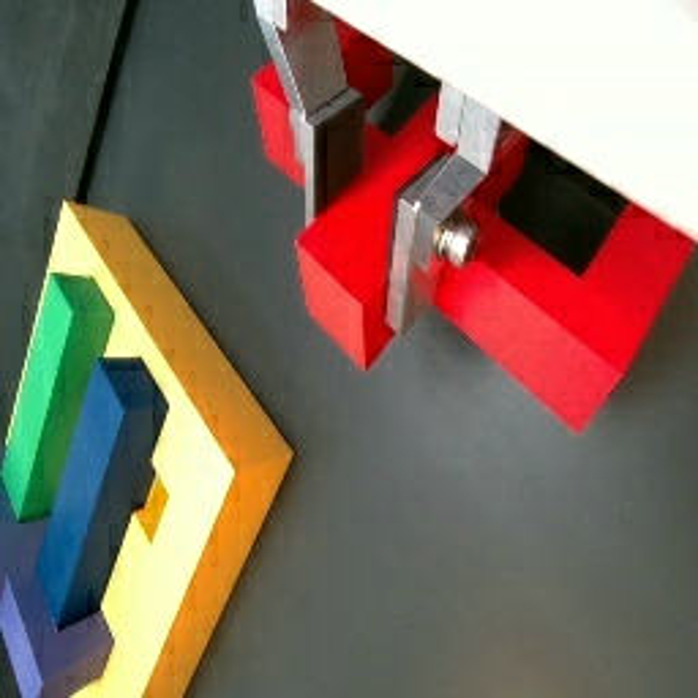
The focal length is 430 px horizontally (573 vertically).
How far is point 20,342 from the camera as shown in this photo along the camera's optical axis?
0.442 m

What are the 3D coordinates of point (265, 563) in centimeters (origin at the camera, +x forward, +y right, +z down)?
(28.5, -5.0, 10.6)

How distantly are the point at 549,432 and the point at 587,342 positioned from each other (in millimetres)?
71

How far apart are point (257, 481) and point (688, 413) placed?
0.676 feet

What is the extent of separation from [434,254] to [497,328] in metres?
0.036

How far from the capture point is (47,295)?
0.924 ft

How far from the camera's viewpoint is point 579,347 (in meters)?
0.133

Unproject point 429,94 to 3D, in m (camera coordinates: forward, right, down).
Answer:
(0.218, 0.046, -0.099)

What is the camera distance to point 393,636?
0.769 ft

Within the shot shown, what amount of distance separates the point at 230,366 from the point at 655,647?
253 mm

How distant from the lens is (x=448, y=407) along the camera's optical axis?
0.219 meters

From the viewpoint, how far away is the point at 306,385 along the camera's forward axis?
0.267m

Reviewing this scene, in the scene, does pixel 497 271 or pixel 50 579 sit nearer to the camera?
pixel 497 271

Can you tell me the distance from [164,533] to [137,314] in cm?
10.5

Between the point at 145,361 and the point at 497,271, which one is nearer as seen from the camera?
the point at 497,271

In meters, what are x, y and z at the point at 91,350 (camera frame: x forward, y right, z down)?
(0.286, -0.168, -0.001)

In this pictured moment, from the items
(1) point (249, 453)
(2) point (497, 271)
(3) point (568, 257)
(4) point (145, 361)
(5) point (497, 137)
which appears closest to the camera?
(5) point (497, 137)

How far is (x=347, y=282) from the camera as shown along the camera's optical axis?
0.147m

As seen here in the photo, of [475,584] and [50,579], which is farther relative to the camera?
[50,579]

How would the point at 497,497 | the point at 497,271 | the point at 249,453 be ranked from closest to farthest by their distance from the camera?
the point at 497,271, the point at 497,497, the point at 249,453

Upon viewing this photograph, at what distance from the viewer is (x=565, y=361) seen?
0.449 feet

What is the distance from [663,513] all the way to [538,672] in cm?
7.7

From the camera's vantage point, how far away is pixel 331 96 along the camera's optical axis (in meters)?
0.146
